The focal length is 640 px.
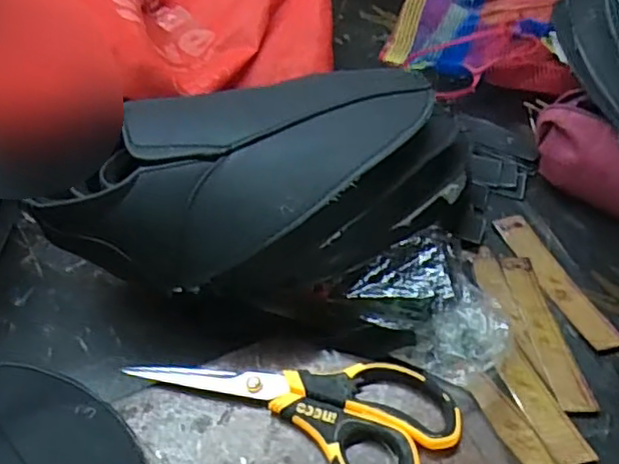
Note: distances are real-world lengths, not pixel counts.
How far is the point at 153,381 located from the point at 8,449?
0.088 meters

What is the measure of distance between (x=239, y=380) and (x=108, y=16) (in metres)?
0.306

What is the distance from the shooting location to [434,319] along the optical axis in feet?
1.309

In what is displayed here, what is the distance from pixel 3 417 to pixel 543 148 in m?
0.430

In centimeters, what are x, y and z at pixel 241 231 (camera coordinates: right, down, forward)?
(-3.9, 0.0, 37.0)

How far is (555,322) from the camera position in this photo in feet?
1.460

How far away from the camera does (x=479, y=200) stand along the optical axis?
514mm

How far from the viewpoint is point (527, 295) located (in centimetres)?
46.1

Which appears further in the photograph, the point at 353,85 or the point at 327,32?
the point at 327,32

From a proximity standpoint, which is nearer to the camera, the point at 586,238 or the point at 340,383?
the point at 340,383

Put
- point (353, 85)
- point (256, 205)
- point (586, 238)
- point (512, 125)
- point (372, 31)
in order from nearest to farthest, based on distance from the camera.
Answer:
point (256, 205) < point (353, 85) < point (586, 238) < point (512, 125) < point (372, 31)

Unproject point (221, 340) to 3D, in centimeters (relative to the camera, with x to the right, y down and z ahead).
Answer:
(-6.0, 7.5, 44.2)

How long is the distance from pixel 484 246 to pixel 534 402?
0.125 metres

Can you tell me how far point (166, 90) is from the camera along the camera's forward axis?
1.683 feet

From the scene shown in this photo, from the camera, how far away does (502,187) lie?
1.719ft

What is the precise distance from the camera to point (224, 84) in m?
0.569

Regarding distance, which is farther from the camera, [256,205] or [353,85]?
[353,85]

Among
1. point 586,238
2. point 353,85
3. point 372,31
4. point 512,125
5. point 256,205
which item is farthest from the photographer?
point 372,31

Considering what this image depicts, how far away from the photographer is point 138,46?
0.506 m

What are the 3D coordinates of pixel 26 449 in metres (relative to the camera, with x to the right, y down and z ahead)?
(-0.156, 0.120, 0.355)

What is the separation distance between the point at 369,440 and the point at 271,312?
11.1 cm

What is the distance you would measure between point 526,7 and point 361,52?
162mm

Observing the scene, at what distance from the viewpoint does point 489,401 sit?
40.9 centimetres
